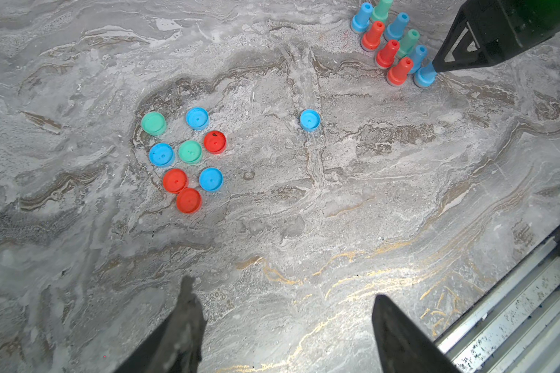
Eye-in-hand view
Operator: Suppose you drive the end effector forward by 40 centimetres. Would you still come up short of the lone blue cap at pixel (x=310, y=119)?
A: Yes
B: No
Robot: B
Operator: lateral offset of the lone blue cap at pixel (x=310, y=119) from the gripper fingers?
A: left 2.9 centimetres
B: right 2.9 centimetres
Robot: B
